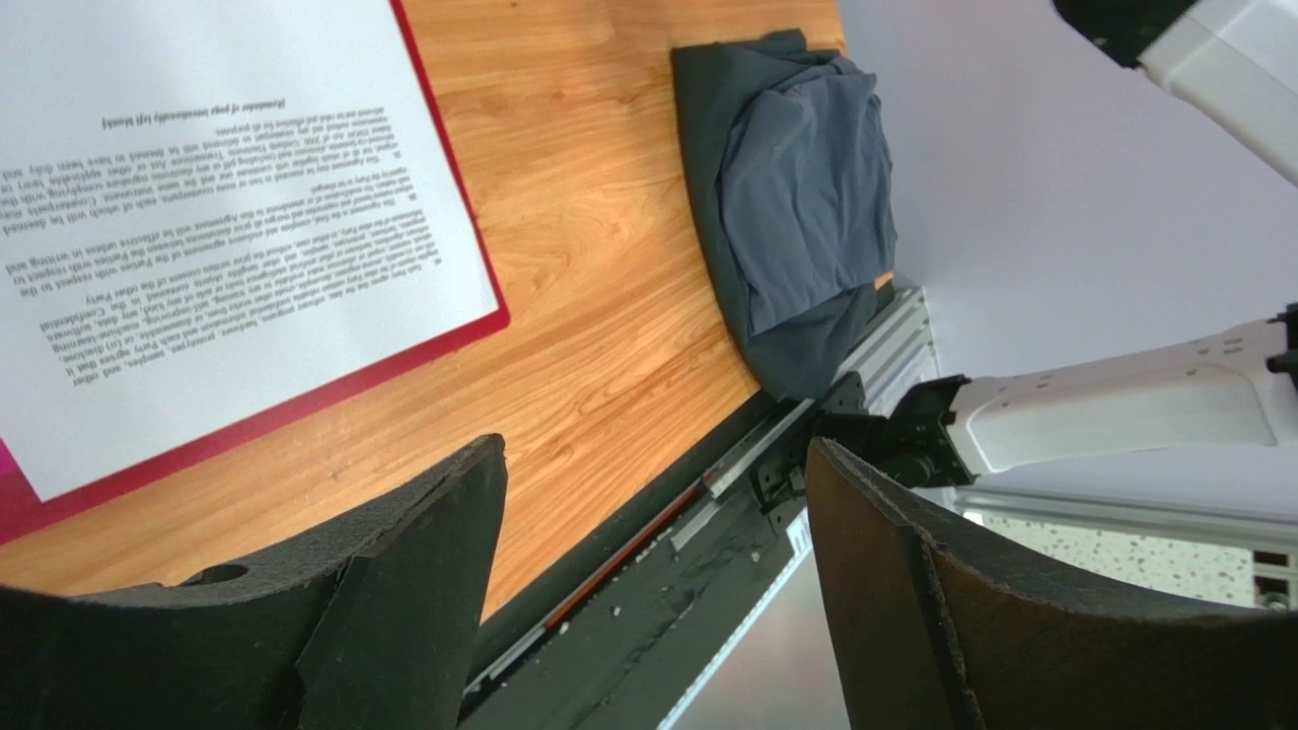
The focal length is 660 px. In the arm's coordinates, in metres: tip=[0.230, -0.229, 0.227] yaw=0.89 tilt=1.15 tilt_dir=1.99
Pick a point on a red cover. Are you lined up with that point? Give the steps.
Red cover: pixel (24, 515)
Going straight down, the gripper lands at: (312, 434)
Offset right in the picture ~ -0.095 m
Offset up in the picture ~ -0.028 m
Picture right, in the arm's axes = (cos(yaw), sin(yaw)) = (cos(0.89), sin(0.89)) = (0.629, 0.777)
Picture up, in the arm's axes = (-sin(yaw), cos(yaw)) = (-0.777, 0.629)
Move = offset right * picture right + offset up * picture up = -0.095 * (0.629, 0.777) + (-0.028) * (-0.777, 0.629) = (-0.038, -0.091) m
Target = tip + move = (0.230, -0.229) + (-0.038, -0.091) = (0.192, -0.320) m
Length of the move = sqrt((-0.038)**2 + (-0.091)**2) = 0.099 m
Lined up (within 0.02 m)? 0.099 >= 0.02, so no
